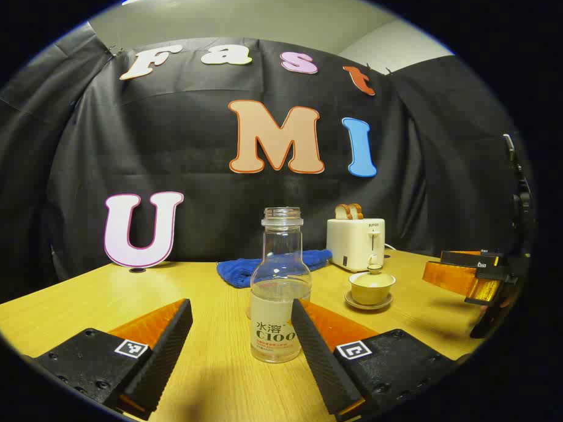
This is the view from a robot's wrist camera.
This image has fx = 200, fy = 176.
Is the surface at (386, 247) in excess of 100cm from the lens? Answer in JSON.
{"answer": false}
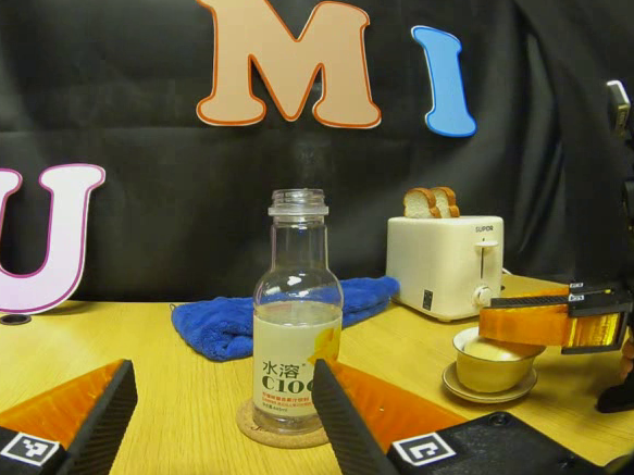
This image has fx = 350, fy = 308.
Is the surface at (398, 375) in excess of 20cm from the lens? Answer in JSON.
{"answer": true}
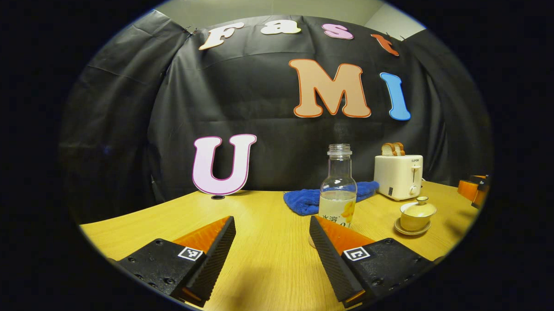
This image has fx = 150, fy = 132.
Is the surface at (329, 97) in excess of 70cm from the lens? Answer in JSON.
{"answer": false}
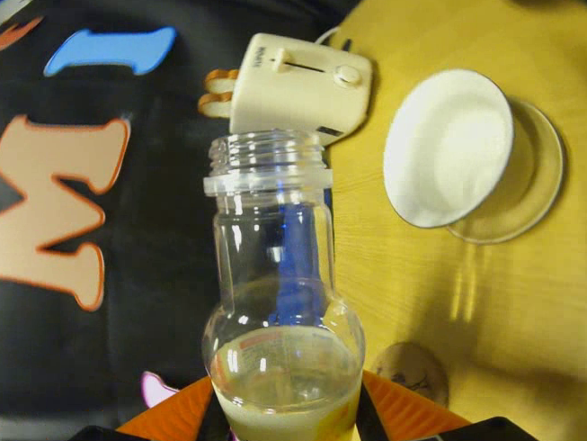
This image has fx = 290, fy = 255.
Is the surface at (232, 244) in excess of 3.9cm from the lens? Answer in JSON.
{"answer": true}
